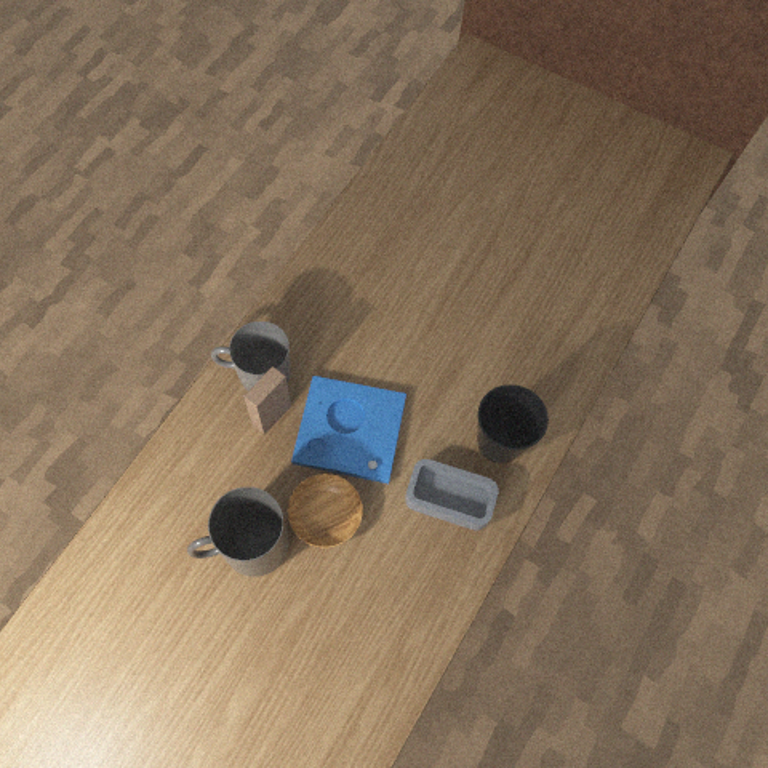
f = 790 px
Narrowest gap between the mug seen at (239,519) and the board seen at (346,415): 0.076 meters
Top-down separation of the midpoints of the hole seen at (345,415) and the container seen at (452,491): 0.184 meters
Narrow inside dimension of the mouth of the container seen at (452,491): 0.049 meters
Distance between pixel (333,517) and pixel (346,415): 0.150 meters
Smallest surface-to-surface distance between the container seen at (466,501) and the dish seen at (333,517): 0.061 meters
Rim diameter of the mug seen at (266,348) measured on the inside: 0.080 meters
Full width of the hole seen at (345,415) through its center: 0.054 meters
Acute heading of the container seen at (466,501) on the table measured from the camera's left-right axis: 17 deg
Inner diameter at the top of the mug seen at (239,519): 0.089 meters
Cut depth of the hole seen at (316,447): 0.006 meters
